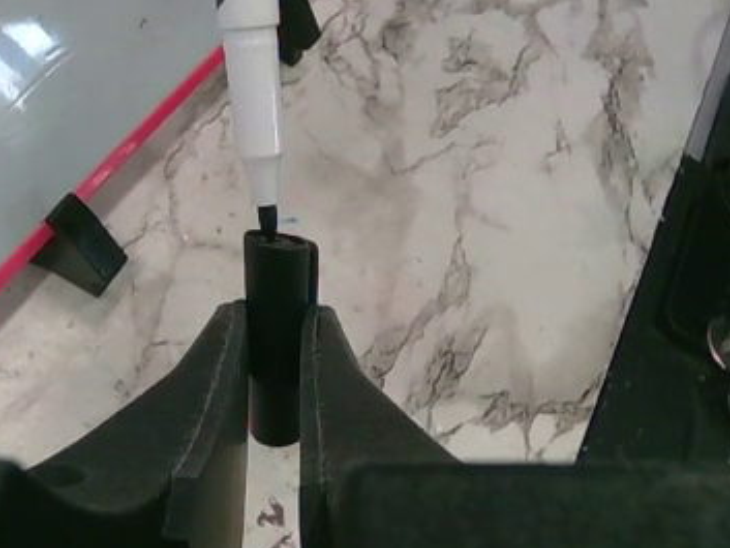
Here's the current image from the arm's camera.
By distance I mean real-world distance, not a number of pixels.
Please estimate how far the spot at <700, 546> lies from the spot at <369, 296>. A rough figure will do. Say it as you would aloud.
Twenty-nine centimetres
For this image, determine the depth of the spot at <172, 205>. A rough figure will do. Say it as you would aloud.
Thirty-one centimetres
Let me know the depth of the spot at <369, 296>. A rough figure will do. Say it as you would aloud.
Thirty-two centimetres
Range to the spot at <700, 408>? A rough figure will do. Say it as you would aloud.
Thirty-six centimetres
